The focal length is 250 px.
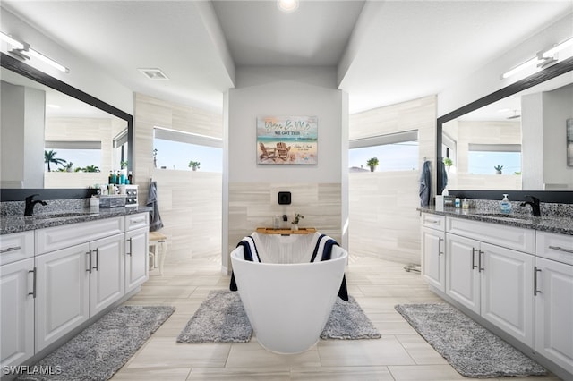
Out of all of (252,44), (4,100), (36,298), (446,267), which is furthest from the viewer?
(252,44)

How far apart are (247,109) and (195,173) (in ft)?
4.92

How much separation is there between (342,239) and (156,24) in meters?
3.03

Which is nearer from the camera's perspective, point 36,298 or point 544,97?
point 36,298

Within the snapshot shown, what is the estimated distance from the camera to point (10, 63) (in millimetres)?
1939

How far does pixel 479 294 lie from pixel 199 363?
2.18 m

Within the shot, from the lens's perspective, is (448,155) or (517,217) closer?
(517,217)

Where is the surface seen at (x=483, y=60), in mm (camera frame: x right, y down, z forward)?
(2109, -1398, 2689)

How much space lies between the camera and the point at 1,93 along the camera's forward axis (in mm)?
1886

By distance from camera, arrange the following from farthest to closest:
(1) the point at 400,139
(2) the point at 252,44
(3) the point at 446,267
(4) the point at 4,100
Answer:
1. (1) the point at 400,139
2. (2) the point at 252,44
3. (3) the point at 446,267
4. (4) the point at 4,100

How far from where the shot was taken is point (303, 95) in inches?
133

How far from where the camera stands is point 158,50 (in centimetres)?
246

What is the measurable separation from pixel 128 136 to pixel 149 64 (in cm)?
115

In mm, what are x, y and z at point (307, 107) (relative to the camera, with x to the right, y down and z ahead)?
(284, -1117, 3379)

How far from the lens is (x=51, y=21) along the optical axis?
81.7 inches

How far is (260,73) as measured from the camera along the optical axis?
3.36 metres

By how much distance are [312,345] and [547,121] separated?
2.73m

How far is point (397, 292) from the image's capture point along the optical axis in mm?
2775

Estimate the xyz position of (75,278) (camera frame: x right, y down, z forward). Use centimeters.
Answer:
(-153, 64, 182)

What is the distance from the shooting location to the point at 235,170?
3.34 meters

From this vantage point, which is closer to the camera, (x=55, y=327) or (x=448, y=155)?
(x=55, y=327)

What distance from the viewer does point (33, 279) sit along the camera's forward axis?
1.51 metres

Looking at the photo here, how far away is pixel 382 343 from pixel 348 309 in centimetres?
53
